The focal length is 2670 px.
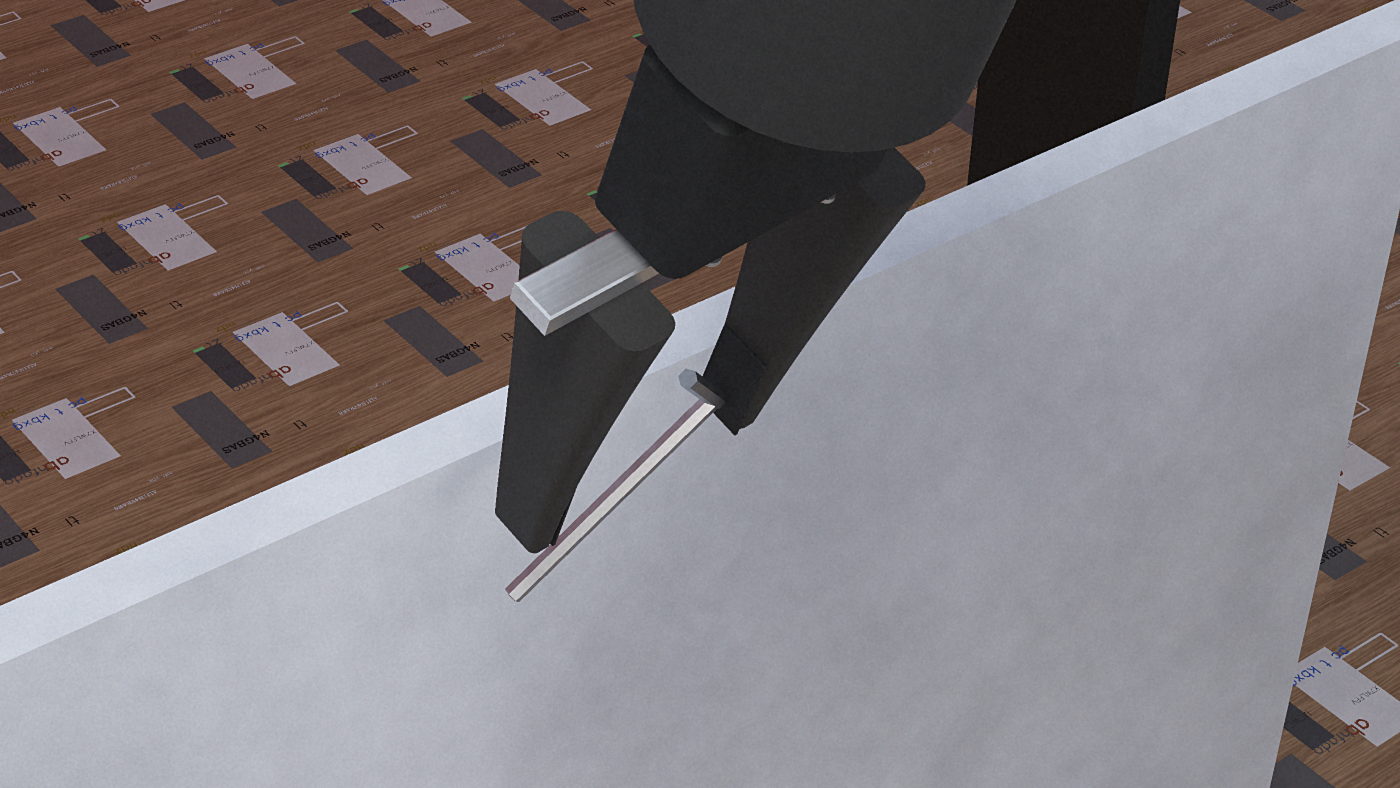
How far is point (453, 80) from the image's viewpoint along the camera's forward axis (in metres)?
2.696

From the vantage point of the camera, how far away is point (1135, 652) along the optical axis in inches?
41.68

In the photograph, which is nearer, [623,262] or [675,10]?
[675,10]

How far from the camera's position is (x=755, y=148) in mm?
513

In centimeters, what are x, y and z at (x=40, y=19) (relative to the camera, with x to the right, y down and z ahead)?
(-68.4, -38.8, 276.9)

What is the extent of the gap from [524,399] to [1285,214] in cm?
46.4

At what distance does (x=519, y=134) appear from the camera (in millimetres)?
2619

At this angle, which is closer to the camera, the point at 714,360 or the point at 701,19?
the point at 701,19

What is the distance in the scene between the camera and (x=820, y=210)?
59.1 cm

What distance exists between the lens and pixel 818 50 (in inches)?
18.80

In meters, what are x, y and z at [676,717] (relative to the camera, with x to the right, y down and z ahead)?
(-0.008, 0.107, 0.882)

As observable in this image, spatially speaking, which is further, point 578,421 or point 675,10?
point 578,421

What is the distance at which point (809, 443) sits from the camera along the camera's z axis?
851 mm

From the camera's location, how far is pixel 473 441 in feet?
2.482

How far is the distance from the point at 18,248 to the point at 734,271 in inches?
25.80

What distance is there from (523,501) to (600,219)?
191.4 centimetres

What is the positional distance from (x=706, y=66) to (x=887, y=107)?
0.112 ft
